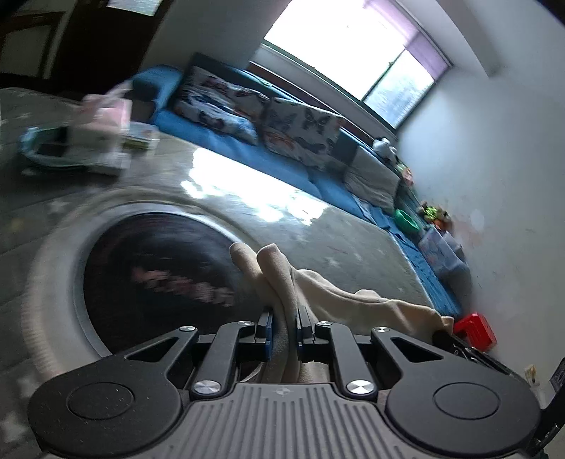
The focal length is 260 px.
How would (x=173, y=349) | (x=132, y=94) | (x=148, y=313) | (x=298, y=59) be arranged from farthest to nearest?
(x=298, y=59)
(x=132, y=94)
(x=148, y=313)
(x=173, y=349)

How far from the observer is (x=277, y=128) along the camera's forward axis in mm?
1808

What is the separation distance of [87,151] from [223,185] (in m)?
0.247

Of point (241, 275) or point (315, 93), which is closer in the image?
point (241, 275)

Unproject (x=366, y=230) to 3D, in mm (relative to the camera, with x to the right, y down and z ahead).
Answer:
(227, -49, 698)

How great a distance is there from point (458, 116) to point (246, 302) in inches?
125.80

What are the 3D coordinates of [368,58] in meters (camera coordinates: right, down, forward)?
(0.976, -2.171, 2.299)

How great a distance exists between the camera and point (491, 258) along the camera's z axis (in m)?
1.708

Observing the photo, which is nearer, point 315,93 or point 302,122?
point 302,122

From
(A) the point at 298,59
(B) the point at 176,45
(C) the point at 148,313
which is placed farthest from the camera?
(A) the point at 298,59

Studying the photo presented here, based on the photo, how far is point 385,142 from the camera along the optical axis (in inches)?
90.79

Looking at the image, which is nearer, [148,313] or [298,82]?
[148,313]

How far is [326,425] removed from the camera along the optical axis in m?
0.046

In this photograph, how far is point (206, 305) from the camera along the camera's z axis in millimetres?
268

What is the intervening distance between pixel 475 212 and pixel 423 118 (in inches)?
59.47

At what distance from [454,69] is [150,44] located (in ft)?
11.328

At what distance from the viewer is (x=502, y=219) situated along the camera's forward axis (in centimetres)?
167.4

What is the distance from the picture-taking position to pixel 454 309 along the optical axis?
64.54 inches

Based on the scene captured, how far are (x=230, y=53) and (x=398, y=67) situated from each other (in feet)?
6.955

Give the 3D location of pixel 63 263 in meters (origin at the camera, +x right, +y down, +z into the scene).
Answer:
(-0.216, 0.015, 0.190)

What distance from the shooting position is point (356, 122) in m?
2.733

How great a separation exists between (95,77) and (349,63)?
2.566m

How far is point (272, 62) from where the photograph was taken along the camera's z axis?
210.2cm
